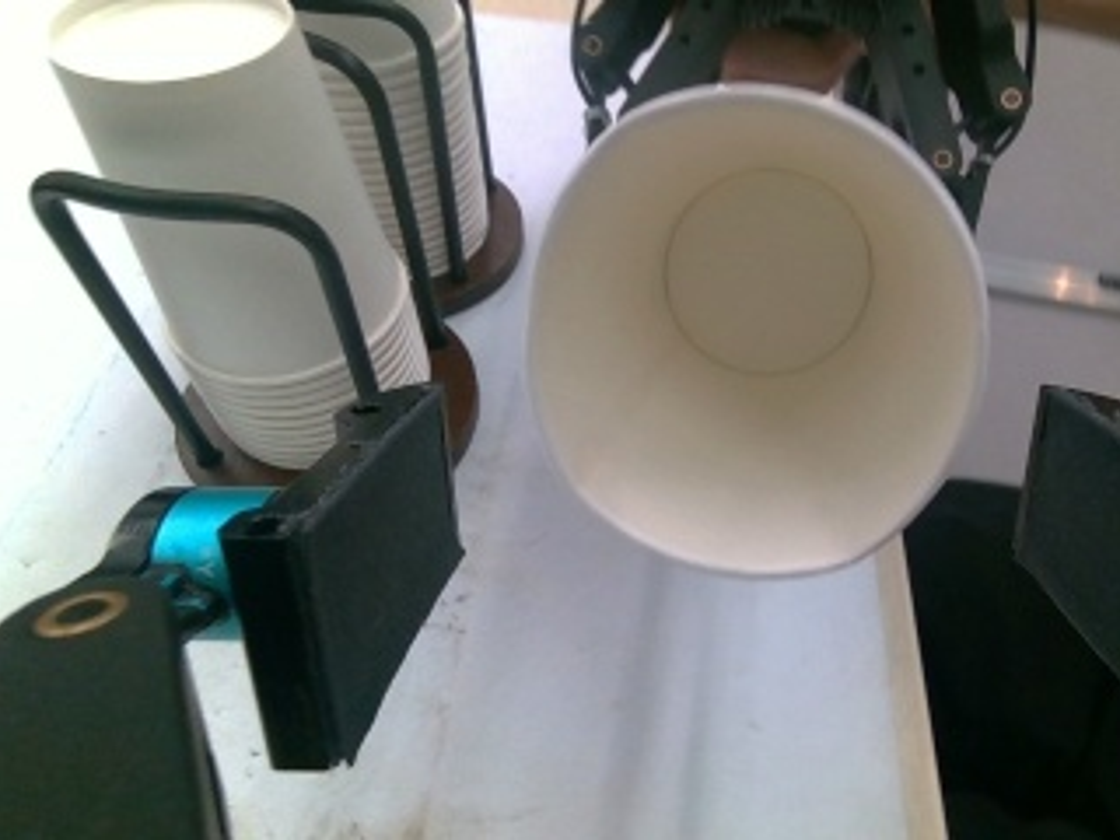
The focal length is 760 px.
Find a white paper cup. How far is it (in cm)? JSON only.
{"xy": [701, 236], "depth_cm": 14.9}
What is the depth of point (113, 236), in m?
0.343
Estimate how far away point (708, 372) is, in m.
0.160
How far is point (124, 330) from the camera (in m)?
0.212
